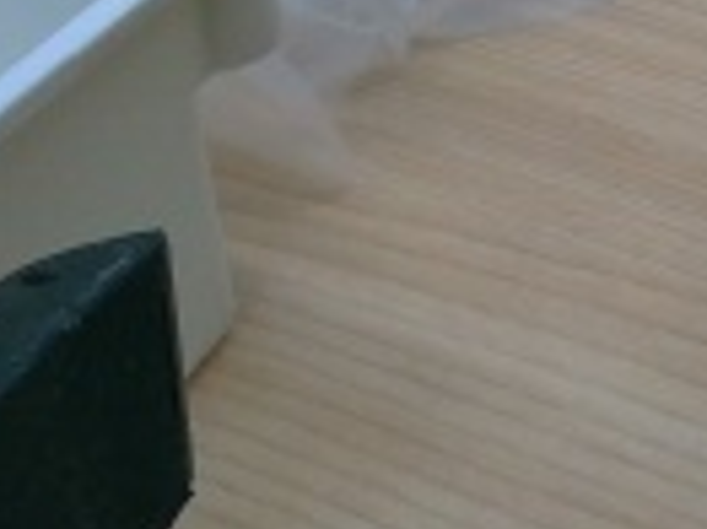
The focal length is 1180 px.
Find the depth of point (612, 283). 8.7 inches
For point (563, 175) and point (137, 477), how much farther from the camera is the first? 6.1 inches
Which is farther out, point (488, 466) or point (655, 35)? point (655, 35)
